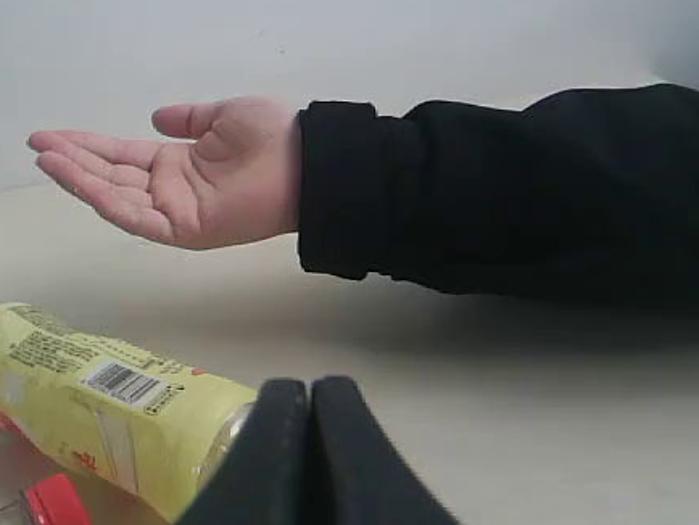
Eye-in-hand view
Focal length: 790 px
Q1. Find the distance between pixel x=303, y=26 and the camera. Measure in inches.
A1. 25.8 inches.

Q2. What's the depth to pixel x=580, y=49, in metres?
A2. 0.727 metres.

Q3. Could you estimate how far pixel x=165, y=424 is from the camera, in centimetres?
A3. 32.7 centimetres.

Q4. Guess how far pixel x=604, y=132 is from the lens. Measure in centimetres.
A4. 37.6 centimetres.

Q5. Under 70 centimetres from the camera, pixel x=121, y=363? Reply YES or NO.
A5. YES.

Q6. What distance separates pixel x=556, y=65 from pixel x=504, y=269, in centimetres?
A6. 39.9 centimetres.

